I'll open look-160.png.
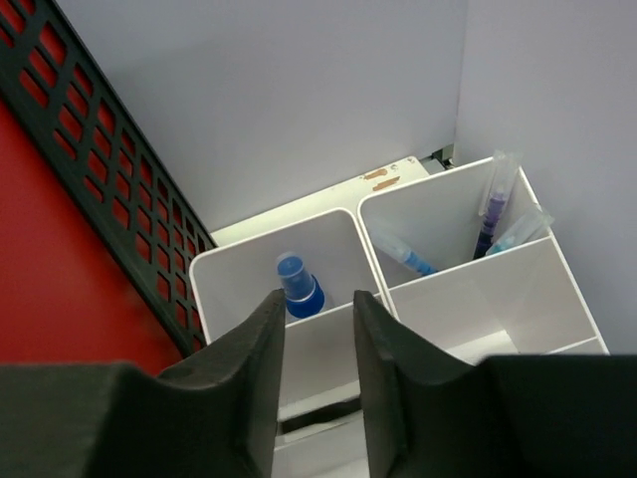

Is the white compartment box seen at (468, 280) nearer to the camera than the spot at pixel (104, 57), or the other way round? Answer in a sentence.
Of the spot at pixel (104, 57) and the white compartment box seen at (468, 280), the one in front from the camera's view is the white compartment box seen at (468, 280).

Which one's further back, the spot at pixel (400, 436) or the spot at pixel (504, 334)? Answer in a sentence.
As for the spot at pixel (400, 436) and the spot at pixel (504, 334), the farther away is the spot at pixel (504, 334).

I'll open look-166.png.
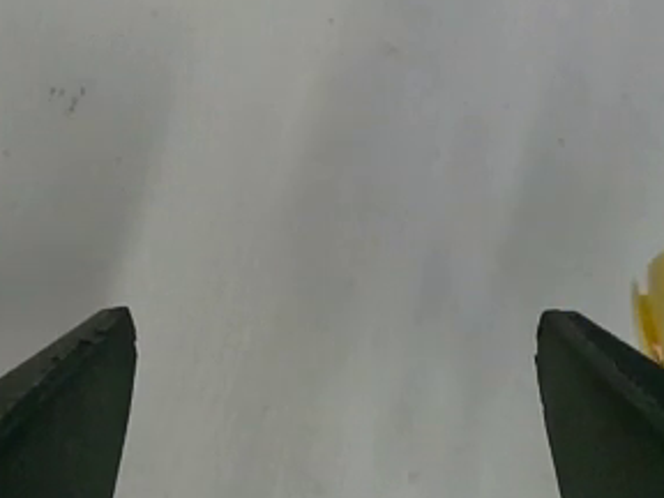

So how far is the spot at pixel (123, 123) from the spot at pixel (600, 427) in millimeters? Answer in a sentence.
The spot at pixel (600, 427) lies at a distance from the spot at pixel (123, 123) of about 164 mm.

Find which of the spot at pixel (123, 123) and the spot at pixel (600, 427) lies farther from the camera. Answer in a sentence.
Between the spot at pixel (600, 427) and the spot at pixel (123, 123), the one that lies farther from the camera is the spot at pixel (123, 123).

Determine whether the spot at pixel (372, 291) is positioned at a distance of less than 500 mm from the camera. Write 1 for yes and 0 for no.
1

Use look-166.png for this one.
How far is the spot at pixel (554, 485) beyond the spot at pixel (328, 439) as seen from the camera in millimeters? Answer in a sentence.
The front-to-back separation from the spot at pixel (328, 439) back to the spot at pixel (554, 485) is 59 mm.

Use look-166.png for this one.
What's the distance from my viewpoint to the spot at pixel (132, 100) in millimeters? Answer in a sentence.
In camera coordinates, the spot at pixel (132, 100) has a depth of 241 mm.

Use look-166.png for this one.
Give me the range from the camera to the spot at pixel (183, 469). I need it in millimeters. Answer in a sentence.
Looking through the camera, the spot at pixel (183, 469) is about 257 mm away.

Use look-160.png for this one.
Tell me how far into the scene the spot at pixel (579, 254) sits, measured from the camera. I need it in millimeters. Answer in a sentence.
The camera depth at the spot at pixel (579, 254) is 303 mm.

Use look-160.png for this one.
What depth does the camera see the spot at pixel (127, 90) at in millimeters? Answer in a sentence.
The spot at pixel (127, 90) is at a depth of 289 mm.

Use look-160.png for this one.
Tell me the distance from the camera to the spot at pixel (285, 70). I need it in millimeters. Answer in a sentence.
The camera is separated from the spot at pixel (285, 70) by 317 mm.

